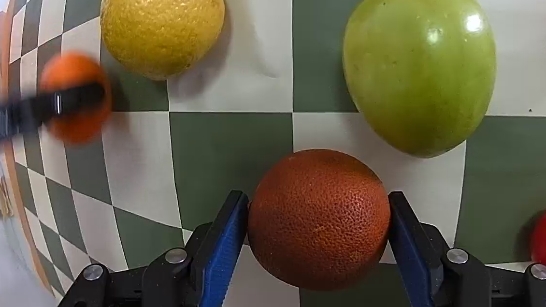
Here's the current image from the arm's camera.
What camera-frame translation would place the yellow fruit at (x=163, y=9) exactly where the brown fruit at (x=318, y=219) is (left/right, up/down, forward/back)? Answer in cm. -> right 5.9 centimeters, down 7.1 centimeters, back 1.1 centimeters
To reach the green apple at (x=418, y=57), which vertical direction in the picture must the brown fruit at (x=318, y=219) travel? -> up
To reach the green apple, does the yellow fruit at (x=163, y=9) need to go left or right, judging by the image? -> right
